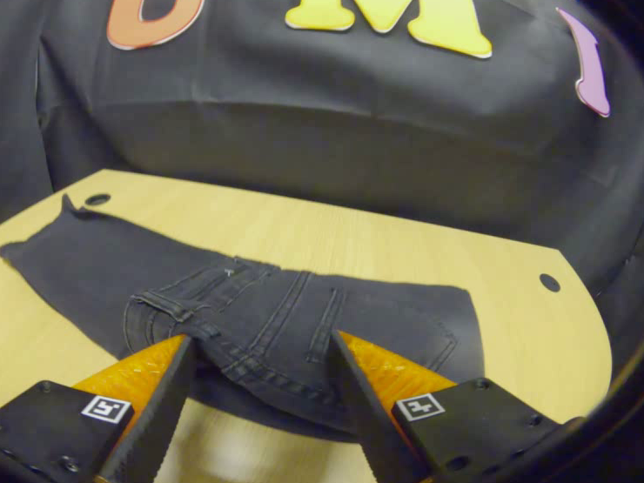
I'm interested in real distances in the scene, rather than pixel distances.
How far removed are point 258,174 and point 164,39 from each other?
383 mm

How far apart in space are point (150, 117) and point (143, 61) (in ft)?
0.47

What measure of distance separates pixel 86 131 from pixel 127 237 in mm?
438

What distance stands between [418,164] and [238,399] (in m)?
0.47

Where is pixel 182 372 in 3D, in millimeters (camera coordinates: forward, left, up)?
(107, 62, -73)

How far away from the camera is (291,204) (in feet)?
1.62

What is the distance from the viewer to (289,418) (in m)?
0.16

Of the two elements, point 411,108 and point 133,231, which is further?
point 411,108

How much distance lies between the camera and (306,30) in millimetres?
336

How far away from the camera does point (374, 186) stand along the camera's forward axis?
0.50m

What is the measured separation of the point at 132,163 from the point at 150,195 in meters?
0.17

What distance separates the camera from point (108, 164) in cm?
52.9

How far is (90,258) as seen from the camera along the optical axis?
10.24 inches

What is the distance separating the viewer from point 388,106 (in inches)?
15.86

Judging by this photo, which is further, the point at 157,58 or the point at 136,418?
the point at 157,58

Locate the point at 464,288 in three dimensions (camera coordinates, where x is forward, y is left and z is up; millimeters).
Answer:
(336, -194, -72)

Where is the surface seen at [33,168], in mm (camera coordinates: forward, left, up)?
(382, 702, 200)

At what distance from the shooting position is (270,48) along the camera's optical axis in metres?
0.36

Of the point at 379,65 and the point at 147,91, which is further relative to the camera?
the point at 147,91

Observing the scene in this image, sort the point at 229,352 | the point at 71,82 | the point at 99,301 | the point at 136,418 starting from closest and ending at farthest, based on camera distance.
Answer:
the point at 136,418, the point at 229,352, the point at 99,301, the point at 71,82

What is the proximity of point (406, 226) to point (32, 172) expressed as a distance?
34.72 inches

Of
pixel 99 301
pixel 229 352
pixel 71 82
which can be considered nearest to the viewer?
pixel 229 352

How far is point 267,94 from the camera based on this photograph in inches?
16.35
